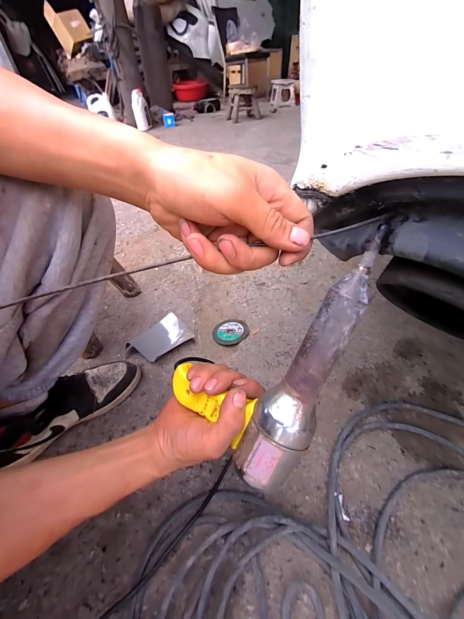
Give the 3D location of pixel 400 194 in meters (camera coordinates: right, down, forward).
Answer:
(0.112, -0.076, 0.179)

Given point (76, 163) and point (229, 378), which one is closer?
point (76, 163)

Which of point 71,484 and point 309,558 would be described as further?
point 309,558

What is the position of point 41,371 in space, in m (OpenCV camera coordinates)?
(-0.255, 0.083, 0.361)

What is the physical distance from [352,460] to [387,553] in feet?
0.358

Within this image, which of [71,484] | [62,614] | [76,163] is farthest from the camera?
[62,614]

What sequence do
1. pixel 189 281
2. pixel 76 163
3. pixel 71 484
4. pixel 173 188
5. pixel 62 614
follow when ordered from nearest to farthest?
pixel 173 188 < pixel 76 163 < pixel 71 484 < pixel 62 614 < pixel 189 281

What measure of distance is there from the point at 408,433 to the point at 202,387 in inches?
15.34

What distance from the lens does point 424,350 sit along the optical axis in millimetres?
556

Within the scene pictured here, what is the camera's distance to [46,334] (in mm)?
335

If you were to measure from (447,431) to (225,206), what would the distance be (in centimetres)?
52.4

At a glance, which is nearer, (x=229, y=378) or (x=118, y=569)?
(x=229, y=378)

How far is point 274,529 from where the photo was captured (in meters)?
0.346

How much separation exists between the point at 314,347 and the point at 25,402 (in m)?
0.426

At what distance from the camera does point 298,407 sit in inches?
8.81

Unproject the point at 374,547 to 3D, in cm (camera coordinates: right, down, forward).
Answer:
(17.8, 29.8, 33.8)

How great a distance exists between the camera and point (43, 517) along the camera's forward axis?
22.1 centimetres

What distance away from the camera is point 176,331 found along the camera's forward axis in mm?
643

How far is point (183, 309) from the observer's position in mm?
707

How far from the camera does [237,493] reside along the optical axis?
39.7cm

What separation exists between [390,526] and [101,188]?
51.8cm

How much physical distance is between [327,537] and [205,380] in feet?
0.869

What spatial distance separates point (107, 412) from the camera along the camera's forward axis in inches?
20.01
